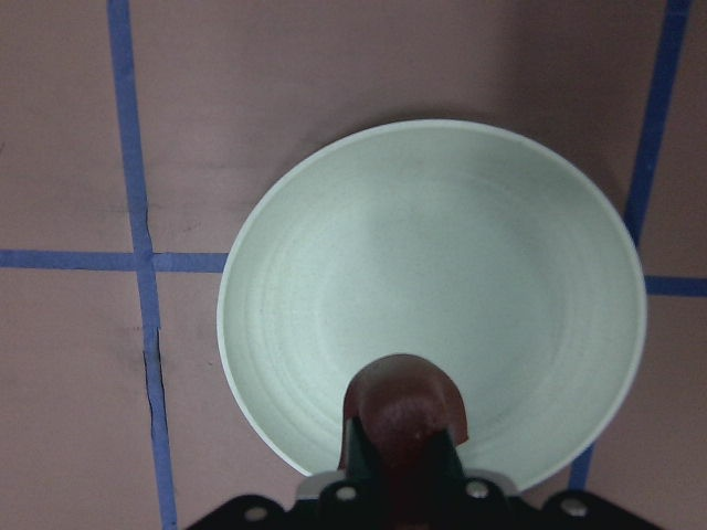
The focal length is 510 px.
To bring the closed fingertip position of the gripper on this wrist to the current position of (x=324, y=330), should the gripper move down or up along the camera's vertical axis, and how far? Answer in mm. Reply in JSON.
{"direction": "up", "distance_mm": 24}

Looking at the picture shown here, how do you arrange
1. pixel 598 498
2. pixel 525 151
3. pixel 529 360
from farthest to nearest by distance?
1. pixel 529 360
2. pixel 525 151
3. pixel 598 498

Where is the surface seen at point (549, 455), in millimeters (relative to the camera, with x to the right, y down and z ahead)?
(98, 98, 262)

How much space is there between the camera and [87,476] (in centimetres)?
31.0

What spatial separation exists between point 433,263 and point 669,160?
11.8cm

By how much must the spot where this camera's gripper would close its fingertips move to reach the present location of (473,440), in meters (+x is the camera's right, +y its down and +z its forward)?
(0.051, 0.038, 0.119)

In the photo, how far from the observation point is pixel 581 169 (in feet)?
0.781

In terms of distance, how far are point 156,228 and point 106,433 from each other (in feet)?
0.435

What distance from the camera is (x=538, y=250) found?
0.803ft

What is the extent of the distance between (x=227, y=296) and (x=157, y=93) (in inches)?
3.96

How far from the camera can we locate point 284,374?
271 mm

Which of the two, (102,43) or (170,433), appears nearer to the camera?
(102,43)

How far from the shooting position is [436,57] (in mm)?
227

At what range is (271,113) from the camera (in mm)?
238

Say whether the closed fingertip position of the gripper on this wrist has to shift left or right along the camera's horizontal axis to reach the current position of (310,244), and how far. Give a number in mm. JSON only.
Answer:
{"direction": "left", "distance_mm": 35}

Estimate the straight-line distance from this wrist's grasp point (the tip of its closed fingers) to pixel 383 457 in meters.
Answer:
0.024

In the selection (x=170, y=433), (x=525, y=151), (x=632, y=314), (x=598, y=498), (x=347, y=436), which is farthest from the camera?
(x=170, y=433)

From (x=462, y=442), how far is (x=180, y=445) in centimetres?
20.1

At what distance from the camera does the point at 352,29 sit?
0.225m

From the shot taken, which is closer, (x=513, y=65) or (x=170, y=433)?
(x=513, y=65)

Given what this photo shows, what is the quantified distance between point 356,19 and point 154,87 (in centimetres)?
9.9

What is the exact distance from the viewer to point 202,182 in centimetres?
25.0

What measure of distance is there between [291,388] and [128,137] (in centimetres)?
15.0

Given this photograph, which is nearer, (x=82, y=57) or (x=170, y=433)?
(x=82, y=57)

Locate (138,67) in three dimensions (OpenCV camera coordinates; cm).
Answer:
(-10.2, -9.1, 23.6)

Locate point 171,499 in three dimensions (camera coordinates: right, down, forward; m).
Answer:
(-0.114, 0.144, 0.311)

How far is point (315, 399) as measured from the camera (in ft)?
0.907
